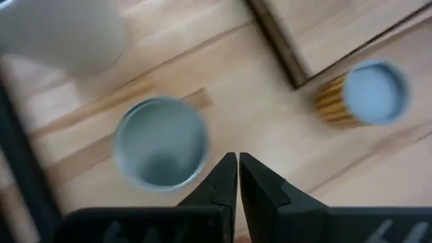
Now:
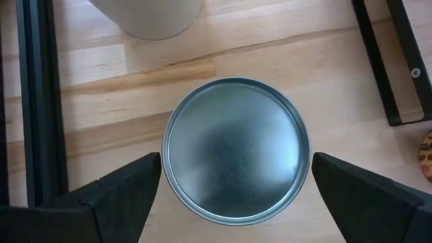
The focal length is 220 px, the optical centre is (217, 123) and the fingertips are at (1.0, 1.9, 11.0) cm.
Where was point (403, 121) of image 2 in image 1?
[300, 83]
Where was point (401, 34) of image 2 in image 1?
[275, 25]
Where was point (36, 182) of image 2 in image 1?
[34, 212]
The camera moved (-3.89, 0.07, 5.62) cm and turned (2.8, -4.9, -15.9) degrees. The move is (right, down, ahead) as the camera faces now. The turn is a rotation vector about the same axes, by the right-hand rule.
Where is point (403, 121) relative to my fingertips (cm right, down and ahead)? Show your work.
Match in image 1: (300, 83)
Lens distortion: small
Corrected for the turn = (300, 83) rotated by (-2.8, 4.9, 15.9) degrees = (328, 120)
Parallax in x = 328 − 403 = -75 px
Pixels from centre = 328 − 217 = 111 px
Depth = (focal length × move right − pixels from centre × move ahead) ÷ parallax = (220 × (-3.89) − 111 × 5.62) ÷ (-75) = (-855.8 − 623.82) ÷ (-75) = -1479.62 ÷ (-75) = 19.7 cm
Right of the camera ≈ 16.9 cm
Down from the camera ≈ -0.2 cm
From the fingertips = (right, down, depth) − fingertips = (16.9, -0.2, 19.7) − (1.0, 1.9, 11.0) = (15.9, -2.1, 8.7) cm
Between the fingers? no
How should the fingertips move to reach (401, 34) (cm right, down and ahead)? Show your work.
Match in image 1: (275, 25)
Lens distortion: small
Corrected for the turn = (275, 25) rotated by (-2.8, 4.9, 15.9) degrees = (318, 57)
Parallax in x = 318 − 401 = -83 px
Pixels from centre = 318 − 217 = 101 px
Depth = (focal length × move right − pixels from centre × move ahead) ÷ parallax = (220 × (-3.89) − 101 × 5.62) ÷ (-83) = (-855.8 − 567.62) ÷ (-83) = -1423.42 ÷ (-83) = 17.1 cm
Right of the camera ≈ 14.5 cm
Down from the camera ≈ -7.1 cm
From the fingertips = (right, down, depth) − fingertips = (14.5, -7.1, 17.1) − (1.0, 1.9, 11.0) = (13.5, -9.0, 6.1) cm
Between the fingers? no
